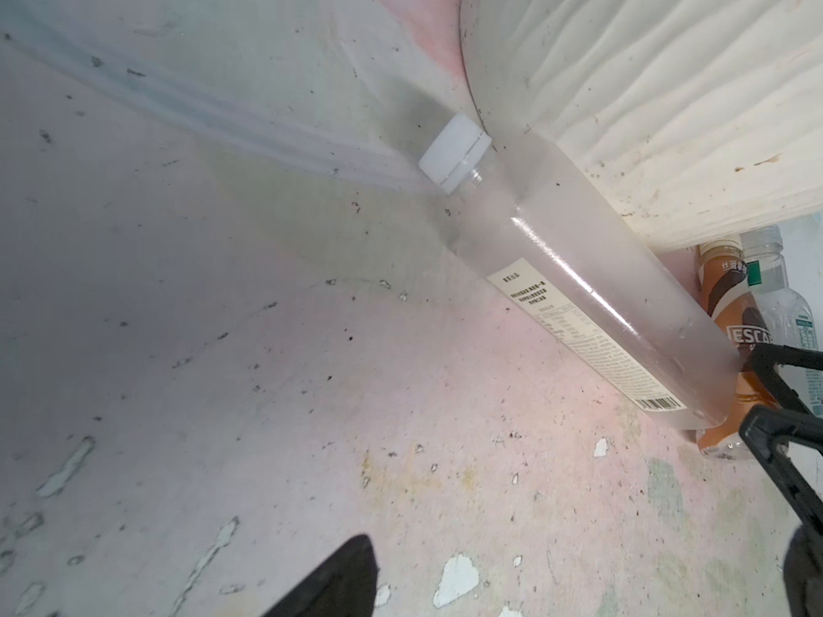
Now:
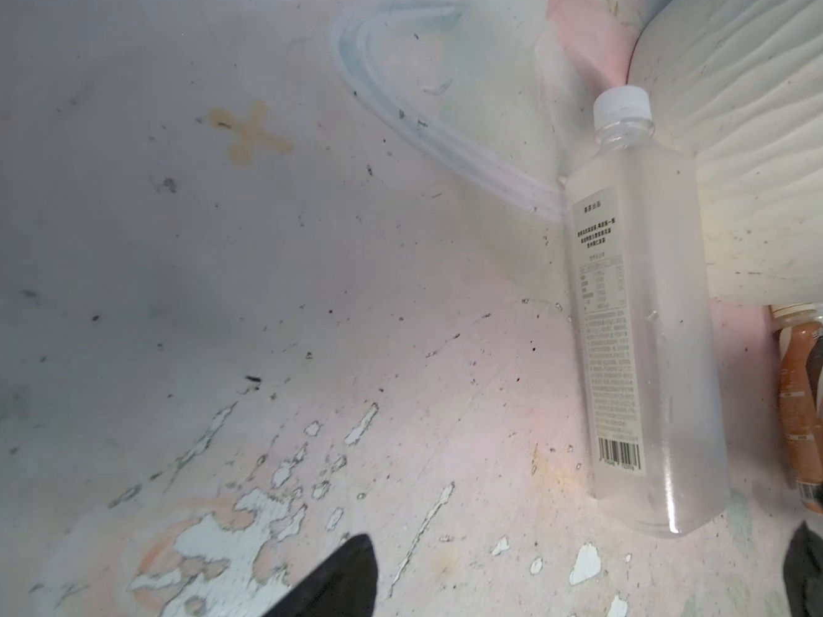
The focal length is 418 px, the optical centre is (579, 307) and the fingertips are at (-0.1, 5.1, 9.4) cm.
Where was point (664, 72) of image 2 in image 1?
out of view
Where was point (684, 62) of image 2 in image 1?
out of view
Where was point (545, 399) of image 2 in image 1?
[375, 396]
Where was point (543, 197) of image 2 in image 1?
[346, 155]
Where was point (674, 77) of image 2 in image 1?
out of view
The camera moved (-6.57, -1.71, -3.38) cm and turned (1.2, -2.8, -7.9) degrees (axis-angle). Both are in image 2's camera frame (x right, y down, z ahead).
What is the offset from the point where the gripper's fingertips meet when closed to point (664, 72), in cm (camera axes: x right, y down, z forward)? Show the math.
In image 1: out of view, so can't triangulate
Depth ≈ 24.6 cm
Right of the camera ≈ 5.1 cm
Down from the camera ≈ -13.0 cm
From the fingertips = (right, down, depth) - fingertips = (5.1, -13.0, 24.6) - (-0.1, 5.1, 9.4) = (5.2, -18.1, 15.2) cm
Between the fingers? no
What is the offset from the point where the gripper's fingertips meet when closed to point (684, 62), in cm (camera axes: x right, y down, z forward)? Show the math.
In image 1: out of view, so can't triangulate
Depth ≈ 23.3 cm
Right of the camera ≈ 5.9 cm
Down from the camera ≈ -12.8 cm
From the fingertips = (right, down, depth) - fingertips = (5.9, -12.8, 23.3) - (-0.1, 5.1, 9.4) = (6.0, -17.9, 13.9) cm
Between the fingers? no
